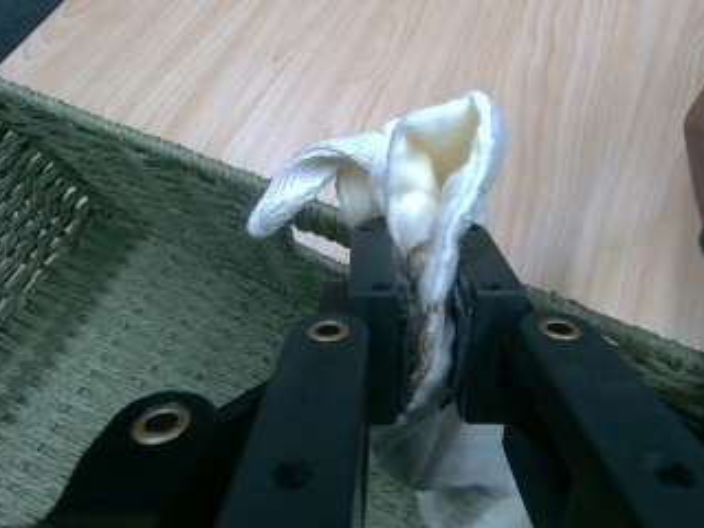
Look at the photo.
The depth of the white cloth @ 432,166 is 10.9 centimeters.
The green woven basket @ 80,273 sits 28.6 centimeters from the camera.
The distance between the camera and the spot at 436,421 comes out to 9.5 centimeters.
Looking through the camera, the spot at 397,75 is about 34.6 centimeters away.
The spot at 80,139 sits 20.1 centimeters from the camera.
